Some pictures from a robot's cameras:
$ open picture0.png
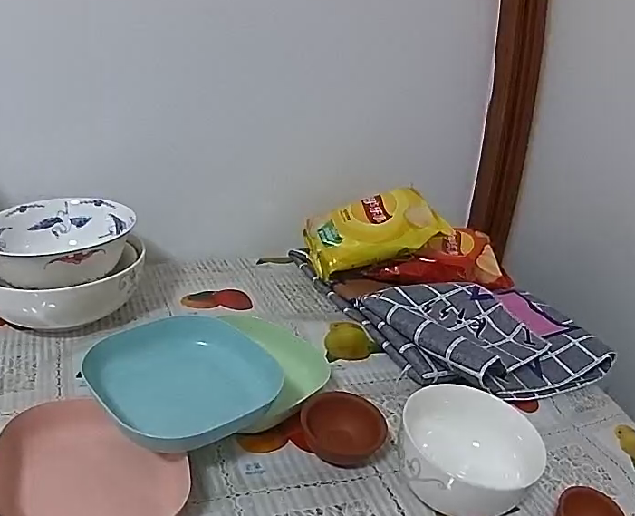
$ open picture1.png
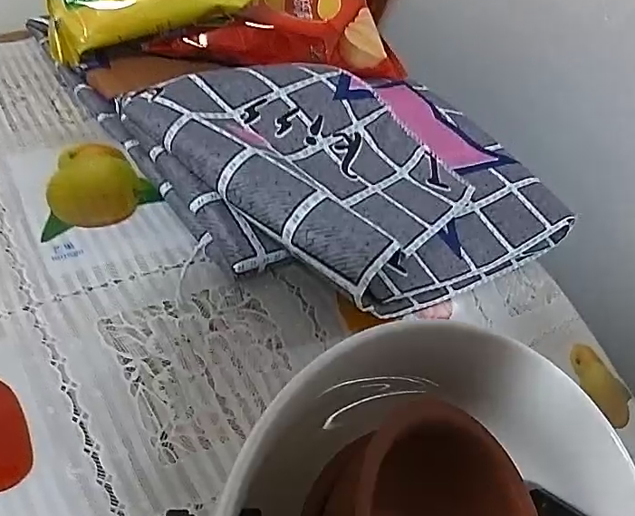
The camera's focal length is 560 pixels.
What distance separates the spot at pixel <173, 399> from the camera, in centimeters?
Approximately 22.5 centimeters
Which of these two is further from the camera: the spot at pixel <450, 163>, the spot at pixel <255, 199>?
The spot at pixel <450, 163>
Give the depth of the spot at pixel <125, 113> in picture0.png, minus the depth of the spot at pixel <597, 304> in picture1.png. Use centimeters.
14.9 centimeters
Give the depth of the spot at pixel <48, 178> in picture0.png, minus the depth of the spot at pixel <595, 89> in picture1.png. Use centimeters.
17.5 centimeters
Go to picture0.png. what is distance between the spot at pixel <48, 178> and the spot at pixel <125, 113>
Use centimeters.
Approximately 12.4 centimeters
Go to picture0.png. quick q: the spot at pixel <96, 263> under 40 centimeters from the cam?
Nope
